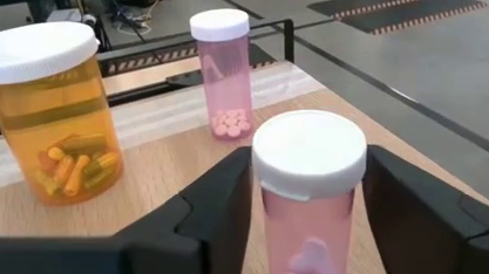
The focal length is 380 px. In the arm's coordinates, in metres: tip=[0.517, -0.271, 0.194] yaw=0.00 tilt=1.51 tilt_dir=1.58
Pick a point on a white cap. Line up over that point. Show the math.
White cap: at (308, 142)
Spot straight below the gripper: (311, 269)
Error right in the image ~ -0.001 m
Error up in the image ~ -0.016 m (measured in the arm's xy plane; from this camera angle, the point appears above the landing spot)
Image right, in the arm's axes = (cos(yaw), sin(yaw)) = (cos(0.00), sin(0.00)) = (1.000, 0.000)
Image up, in the arm's axes = (-sin(yaw), cos(yaw)) = (0.000, 1.000)
Move = error right * image right + error up * image up = -0.001 * (1.000, 0.000) + (-0.016) * (0.000, 1.000) = (-0.001, -0.016) m
Goal = tip + move = (0.517, -0.271) + (-0.001, -0.016) = (0.516, -0.287) m
Distance to move = sqrt((-0.001)**2 + (-0.016)**2) = 0.016 m
Lined up already (within 0.02 m)? 0.016 < 0.02, so yes
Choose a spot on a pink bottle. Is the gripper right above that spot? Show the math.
Pink bottle: at (219, 26)
Spot straight below the gripper: (311, 269)
Error right in the image ~ -0.033 m
Error up in the image ~ 0.073 m
Image right, in the arm's axes = (cos(yaw), sin(yaw)) = (cos(0.00), sin(0.00)) = (1.000, 0.000)
Image up, in the arm's axes = (-sin(yaw), cos(yaw)) = (0.000, 1.000)
Move = error right * image right + error up * image up = -0.033 * (1.000, 0.000) + 0.073 * (0.000, 1.000) = (-0.033, 0.073) m
Goal = tip + move = (0.517, -0.271) + (-0.033, 0.073) = (0.484, -0.198) m
Distance to move = sqrt((-0.033)**2 + 0.073**2) = 0.080 m
Lined up (within 0.02 m)? 0.080 >= 0.02, so no
